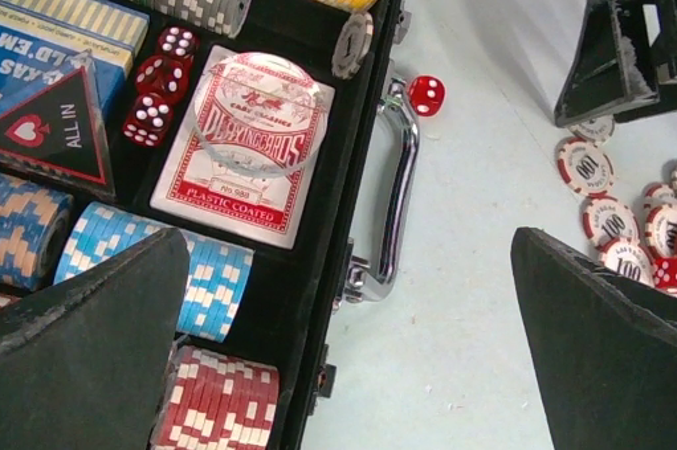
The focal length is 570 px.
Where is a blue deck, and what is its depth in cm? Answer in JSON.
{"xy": [39, 33], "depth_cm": 25.4}
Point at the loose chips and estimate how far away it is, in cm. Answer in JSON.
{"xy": [655, 233], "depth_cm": 34.9}
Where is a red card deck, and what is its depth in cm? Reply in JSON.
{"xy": [244, 140], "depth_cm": 26.4}
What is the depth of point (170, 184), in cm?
25.0
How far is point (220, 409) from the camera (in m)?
0.200
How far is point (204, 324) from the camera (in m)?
0.218
